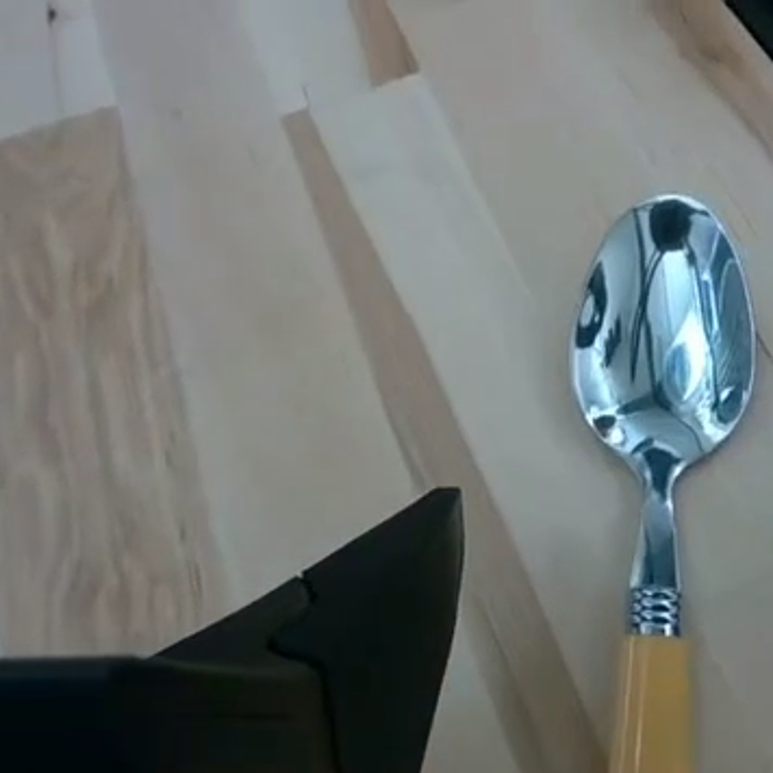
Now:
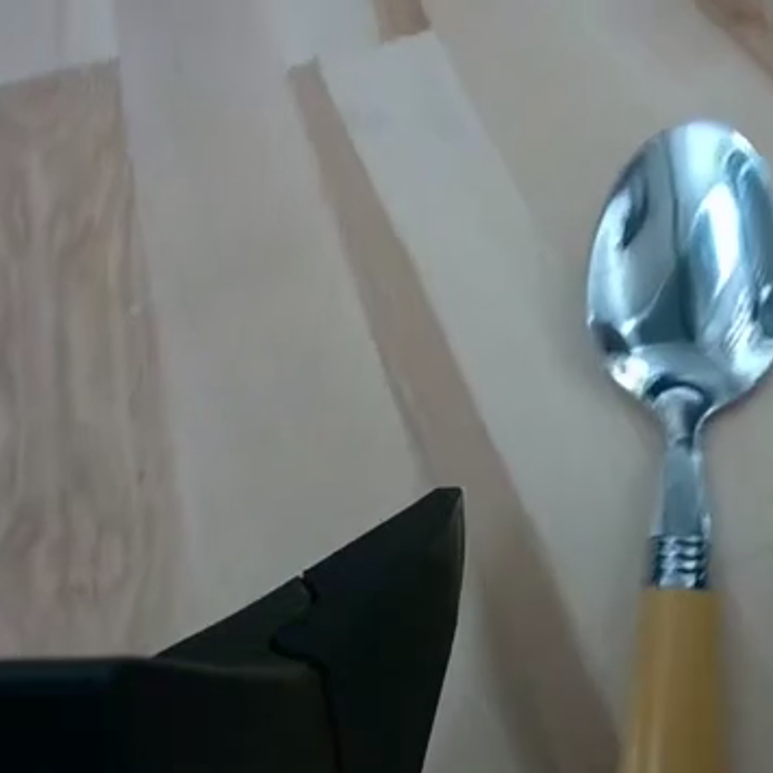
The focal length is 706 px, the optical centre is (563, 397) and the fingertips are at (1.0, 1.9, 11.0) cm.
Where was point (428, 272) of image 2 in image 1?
[428, 332]
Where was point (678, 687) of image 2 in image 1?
[656, 722]
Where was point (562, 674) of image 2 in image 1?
[559, 709]
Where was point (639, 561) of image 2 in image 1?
[622, 611]
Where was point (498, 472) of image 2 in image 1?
[498, 527]
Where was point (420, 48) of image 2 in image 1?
[410, 93]
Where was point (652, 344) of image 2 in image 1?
[631, 412]
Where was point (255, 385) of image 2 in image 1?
[278, 445]
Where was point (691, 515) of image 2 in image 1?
[666, 568]
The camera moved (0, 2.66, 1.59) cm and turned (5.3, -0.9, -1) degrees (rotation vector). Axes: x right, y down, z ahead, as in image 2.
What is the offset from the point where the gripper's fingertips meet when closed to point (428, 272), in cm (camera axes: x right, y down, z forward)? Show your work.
Same point in image 1: (428, 332)
Lens distortion: small
With the camera's turn undone = (428, 332) rotated by (-5.3, 0.9, 1) degrees = (441, 395)
Shift in y = 395 − 272 = 123 px
Pixels from centre = 395 − 397 = -2 px
Depth = (focal length × move down − pixels from centre × move ahead) ÷ shift = (706 × 2.66 − (-2) × 1.59) ÷ 123 = (1877.96 − (-3.18)) ÷ 123 = 1881.14 ÷ 123 = 15.3 cm
Right of the camera = (x − centre x) × depth ÷ focal length = (428 − 563) × 15.3 ÷ 706 = -2.9 cm
Down from the camera = (y − centre y) × depth ÷ focal length = (272 − 397) × 15.3 ÷ 706 = -2.7 cm
From the fingertips = (right, down, depth) − fingertips = (-2.9, -2.7, 15.3) − (1.0, 1.9, 11.0) = (-3.9, -4.6, 4.3) cm
Between the fingers? no
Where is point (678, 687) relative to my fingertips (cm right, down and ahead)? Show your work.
Same point in image 1: (656, 722)
Lens distortion: small
With the camera's turn undone = (656, 722) rotated by (-5.3, 0.9, 1) degrees = (666, 808)
Shift in y = 808 − 687 = 121 px
Pixels from centre = 808 − 397 = 411 px
Depth = (focal length × move down − pixels from centre × move ahead) ÷ shift = (706 × 2.66 − 411 × 1.59) ÷ 121 = (1877.96 − 653.49) ÷ 121 = 1224.47 ÷ 121 = 10.1 cm
Right of the camera = (x − centre x) × depth ÷ focal length = (678 − 563) × 10.1 ÷ 706 = 1.6 cm
Down from the camera = (y − centre y) × depth ÷ focal length = (687 − 397) × 10.1 ÷ 706 = 4.1 cm
From the fingertips = (right, down, depth) − fingertips = (1.6, 4.1, 10.1) − (1.0, 1.9, 11.0) = (0.6, 2.2, -0.9) cm
Between the fingers? no
